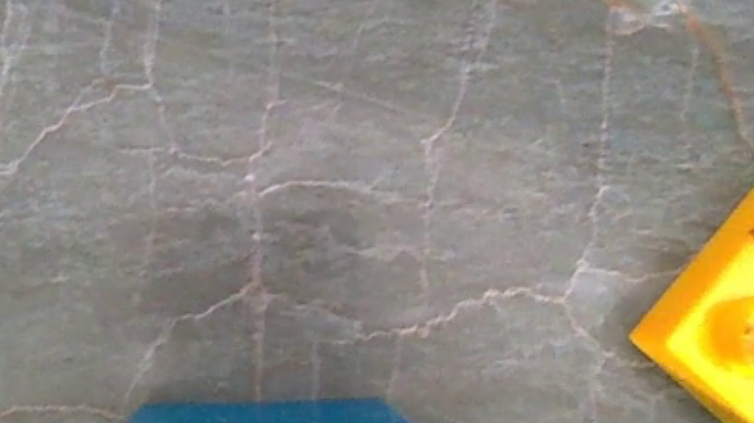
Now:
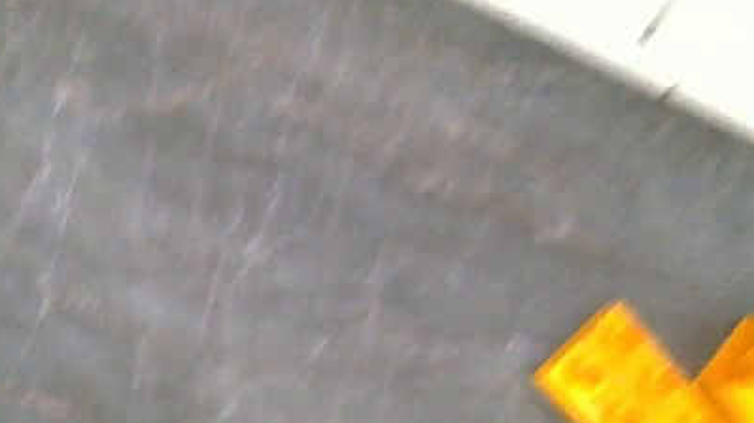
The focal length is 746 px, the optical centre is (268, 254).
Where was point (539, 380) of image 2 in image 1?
[645, 358]
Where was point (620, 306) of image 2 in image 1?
out of view
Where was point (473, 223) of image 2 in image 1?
[463, 19]
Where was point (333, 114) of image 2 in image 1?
out of view
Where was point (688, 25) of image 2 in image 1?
out of view
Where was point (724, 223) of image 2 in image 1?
out of view
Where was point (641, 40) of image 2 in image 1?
out of view
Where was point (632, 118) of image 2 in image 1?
out of view
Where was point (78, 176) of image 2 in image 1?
out of view
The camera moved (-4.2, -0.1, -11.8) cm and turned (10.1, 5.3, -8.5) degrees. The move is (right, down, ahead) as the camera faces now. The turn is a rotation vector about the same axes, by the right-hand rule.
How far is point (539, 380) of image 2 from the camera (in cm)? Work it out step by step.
Match in image 1: (645, 358)
Lens distortion: small
Without the rotation = (645, 358) rotated by (-10.1, -5.3, 8.5) degrees = (548, 540)
Shift in y = 540 - 380 = 160 px
Pixels from centre = 540 - 254 = 286 px
Depth = (focal length * move down - pixels from centre * move ahead) / shift = (746 * (-0.1) - 286 * (-11.8)) / 160 = (-74.6 - (-3374.8)) / 160 = 3300.2 / 160 = 20.6 cm
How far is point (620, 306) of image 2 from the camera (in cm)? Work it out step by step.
Match in image 1: out of view, so can't triangulate
Depth ≈ 21.5 cm
